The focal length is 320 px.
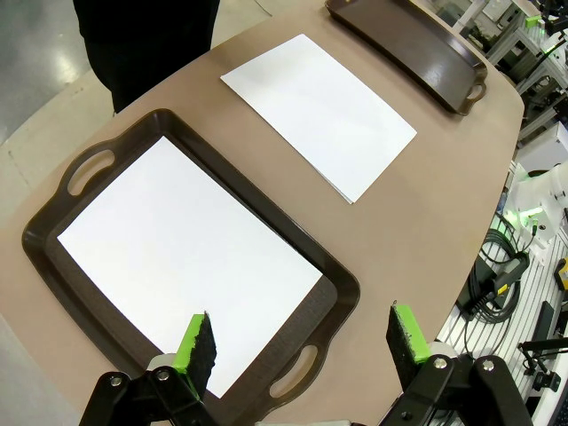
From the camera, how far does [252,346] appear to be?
1.233 ft

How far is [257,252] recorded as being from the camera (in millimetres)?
413

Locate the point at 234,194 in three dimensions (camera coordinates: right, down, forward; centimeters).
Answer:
(-6.6, -2.9, 42.8)

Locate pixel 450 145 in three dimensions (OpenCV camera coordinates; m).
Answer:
(0.333, -0.141, 0.572)

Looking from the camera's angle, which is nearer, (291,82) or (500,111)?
(291,82)

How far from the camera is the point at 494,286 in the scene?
61.9cm

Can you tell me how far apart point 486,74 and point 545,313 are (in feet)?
2.362

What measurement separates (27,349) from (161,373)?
1.287ft

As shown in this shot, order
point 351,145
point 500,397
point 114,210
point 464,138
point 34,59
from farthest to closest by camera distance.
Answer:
point 34,59, point 464,138, point 351,145, point 114,210, point 500,397

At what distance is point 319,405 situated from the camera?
37.3cm

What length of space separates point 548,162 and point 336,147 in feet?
5.387

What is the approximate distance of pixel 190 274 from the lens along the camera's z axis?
1.261 ft

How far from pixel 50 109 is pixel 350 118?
1.615 metres

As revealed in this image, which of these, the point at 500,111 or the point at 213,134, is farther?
the point at 500,111

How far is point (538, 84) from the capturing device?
181.8 cm

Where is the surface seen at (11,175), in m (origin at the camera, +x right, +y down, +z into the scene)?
(-1.342, -0.204, 1.168)

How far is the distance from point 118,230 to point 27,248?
136 millimetres

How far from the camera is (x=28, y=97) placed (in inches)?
51.13

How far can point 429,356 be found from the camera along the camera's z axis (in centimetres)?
9.5

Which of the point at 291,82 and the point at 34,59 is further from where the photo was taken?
the point at 34,59

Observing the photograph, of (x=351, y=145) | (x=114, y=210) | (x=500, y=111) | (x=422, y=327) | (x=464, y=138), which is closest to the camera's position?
(x=114, y=210)

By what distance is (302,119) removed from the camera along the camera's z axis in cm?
50.1

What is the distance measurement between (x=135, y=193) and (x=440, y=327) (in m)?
0.494
